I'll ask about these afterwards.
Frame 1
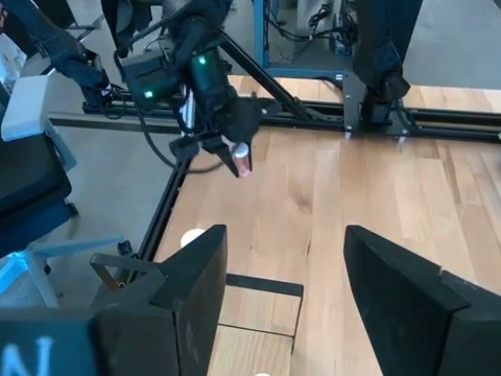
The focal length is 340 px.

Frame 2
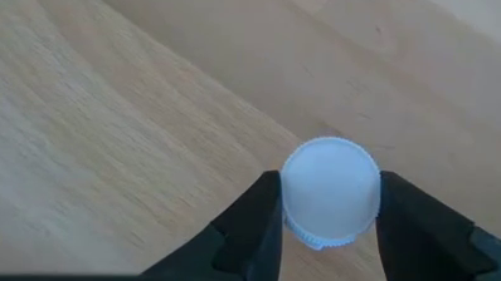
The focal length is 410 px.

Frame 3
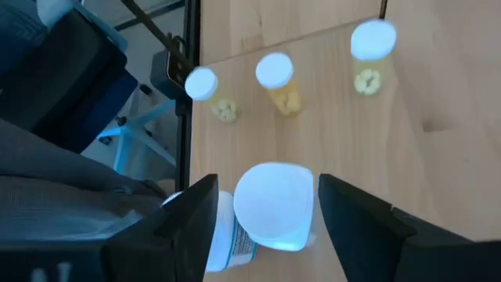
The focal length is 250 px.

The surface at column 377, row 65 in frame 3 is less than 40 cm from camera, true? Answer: yes
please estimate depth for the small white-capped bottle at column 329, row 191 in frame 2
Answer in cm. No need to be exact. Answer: About 10 cm.
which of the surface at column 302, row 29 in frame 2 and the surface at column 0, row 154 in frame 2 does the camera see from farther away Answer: The surface at column 302, row 29 in frame 2 is further away.
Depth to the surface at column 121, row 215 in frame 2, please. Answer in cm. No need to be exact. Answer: That's 16 cm.
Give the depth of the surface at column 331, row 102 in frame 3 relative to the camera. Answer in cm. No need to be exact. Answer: Somewhere near 22 cm.
